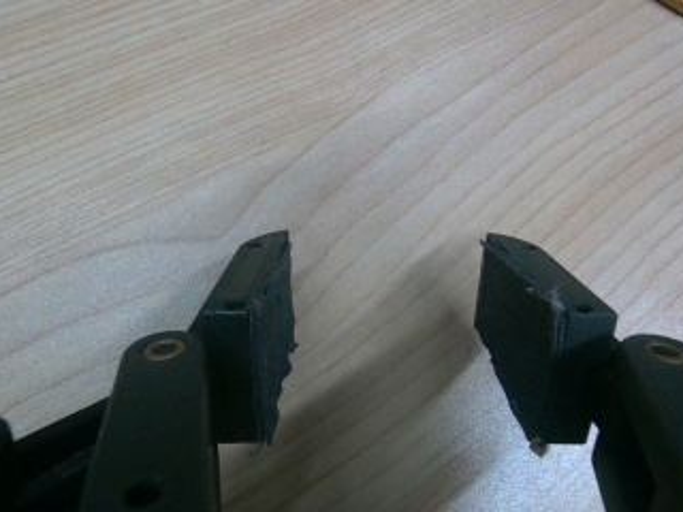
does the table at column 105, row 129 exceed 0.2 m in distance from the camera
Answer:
No
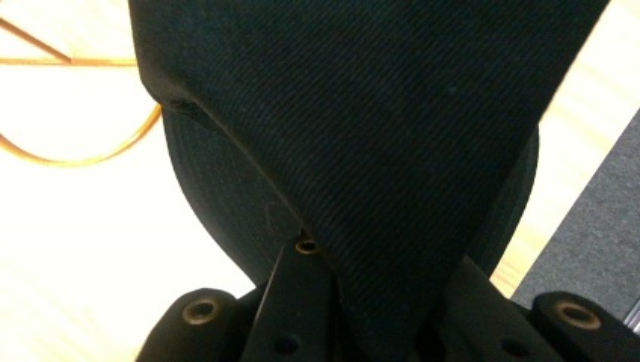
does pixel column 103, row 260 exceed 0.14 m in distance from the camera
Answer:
Yes
